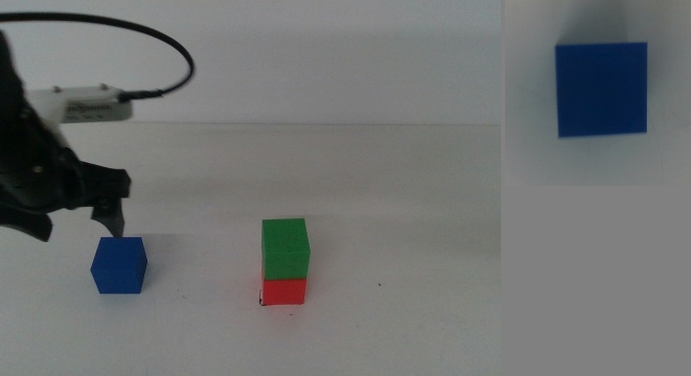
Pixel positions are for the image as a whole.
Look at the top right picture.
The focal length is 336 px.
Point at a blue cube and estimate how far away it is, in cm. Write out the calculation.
Pixel: (602, 90)
Endpoints: (601, 43), (603, 134)
Span in pixels = √((603 - 601)² + (134 - 43)²) = 91 px
Physical span ≈ 5.2 cm
Distance = focal length · physical span / span in pixels = 336 · 5.2 / 91 = 19.2 cm
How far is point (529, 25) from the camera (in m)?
0.220
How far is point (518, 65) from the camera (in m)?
0.222
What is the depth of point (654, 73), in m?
0.233
